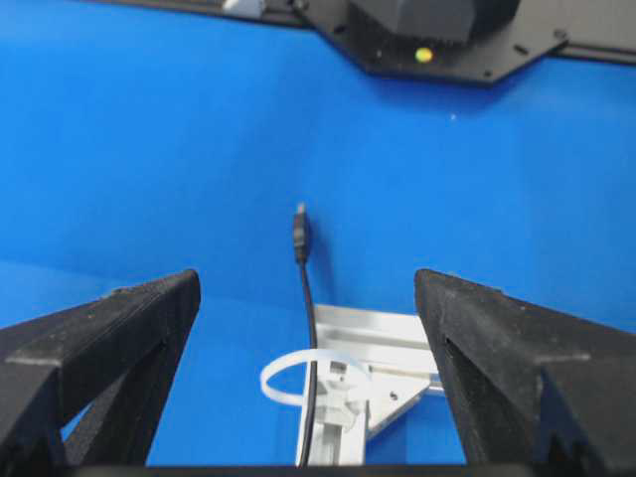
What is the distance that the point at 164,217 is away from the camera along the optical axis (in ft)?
1.146

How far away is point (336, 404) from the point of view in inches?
10.52

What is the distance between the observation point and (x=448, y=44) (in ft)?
1.322

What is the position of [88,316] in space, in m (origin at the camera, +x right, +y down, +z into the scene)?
(-0.039, 0.012, 0.112)

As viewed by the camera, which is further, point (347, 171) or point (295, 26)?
point (295, 26)

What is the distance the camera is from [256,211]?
352 millimetres

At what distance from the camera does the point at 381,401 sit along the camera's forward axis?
0.898ft

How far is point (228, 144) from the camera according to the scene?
0.377 metres

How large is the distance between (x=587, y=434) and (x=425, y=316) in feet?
0.226

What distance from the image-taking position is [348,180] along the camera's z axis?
1.196ft

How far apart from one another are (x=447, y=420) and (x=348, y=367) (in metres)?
0.055

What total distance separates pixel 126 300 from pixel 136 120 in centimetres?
28.6

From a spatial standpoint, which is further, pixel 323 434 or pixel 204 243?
pixel 204 243

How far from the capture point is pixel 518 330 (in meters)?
0.104

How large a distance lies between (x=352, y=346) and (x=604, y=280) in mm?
146

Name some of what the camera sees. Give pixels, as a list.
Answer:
- long thin black flexible wire (312, 336)

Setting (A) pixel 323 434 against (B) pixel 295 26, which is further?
(B) pixel 295 26

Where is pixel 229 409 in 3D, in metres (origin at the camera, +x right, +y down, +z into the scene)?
(-0.039, 0.074, 0.296)
